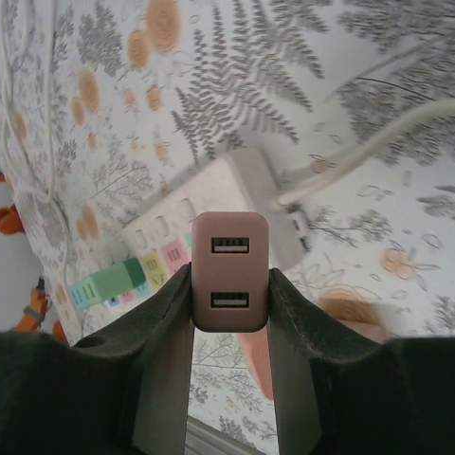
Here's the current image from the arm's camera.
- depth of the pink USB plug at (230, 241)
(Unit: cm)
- Close to 12cm.
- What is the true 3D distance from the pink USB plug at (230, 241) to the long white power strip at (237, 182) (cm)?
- Roughly 10cm.
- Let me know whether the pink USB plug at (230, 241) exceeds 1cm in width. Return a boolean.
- true
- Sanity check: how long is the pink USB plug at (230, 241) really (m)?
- 0.04m or so.
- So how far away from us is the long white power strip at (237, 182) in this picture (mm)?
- Maybe 215mm.
